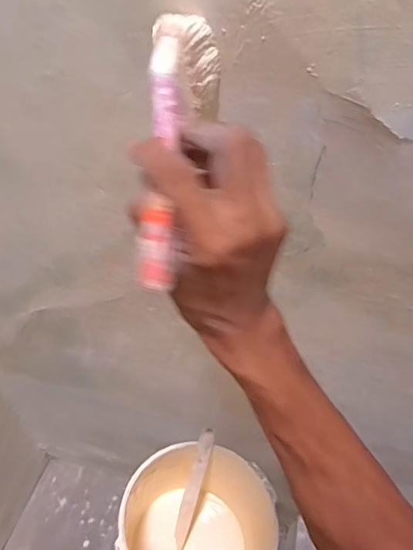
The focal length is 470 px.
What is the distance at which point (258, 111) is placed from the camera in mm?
365

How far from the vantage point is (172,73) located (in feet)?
0.896

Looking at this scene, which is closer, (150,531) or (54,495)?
(150,531)

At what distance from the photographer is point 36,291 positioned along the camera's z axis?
0.709m

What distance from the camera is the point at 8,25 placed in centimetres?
37.6

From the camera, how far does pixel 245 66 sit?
0.338 metres

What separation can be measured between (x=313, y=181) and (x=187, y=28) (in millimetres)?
158

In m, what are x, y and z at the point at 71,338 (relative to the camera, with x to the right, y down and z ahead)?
(-0.233, 0.111, 0.806)

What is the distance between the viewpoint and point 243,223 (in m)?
0.251

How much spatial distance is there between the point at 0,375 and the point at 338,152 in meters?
0.955

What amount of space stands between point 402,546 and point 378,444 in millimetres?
489

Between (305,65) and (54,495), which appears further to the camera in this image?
(54,495)

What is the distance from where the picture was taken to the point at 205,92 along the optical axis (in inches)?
13.51

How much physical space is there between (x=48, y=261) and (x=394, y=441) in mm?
588

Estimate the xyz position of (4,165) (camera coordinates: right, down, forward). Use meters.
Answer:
(-0.220, -0.119, 0.509)

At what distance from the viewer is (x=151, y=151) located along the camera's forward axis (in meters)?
0.247

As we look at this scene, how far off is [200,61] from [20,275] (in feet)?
1.517

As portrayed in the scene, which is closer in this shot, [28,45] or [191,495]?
[28,45]

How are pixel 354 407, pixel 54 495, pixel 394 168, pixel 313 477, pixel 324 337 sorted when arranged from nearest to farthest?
pixel 313 477, pixel 394 168, pixel 324 337, pixel 354 407, pixel 54 495

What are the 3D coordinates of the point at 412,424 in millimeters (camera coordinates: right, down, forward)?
(296, 215, 685)

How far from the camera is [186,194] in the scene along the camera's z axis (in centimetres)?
24.5

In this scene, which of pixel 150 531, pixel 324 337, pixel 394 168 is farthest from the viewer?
pixel 150 531

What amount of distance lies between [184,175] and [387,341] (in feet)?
1.349
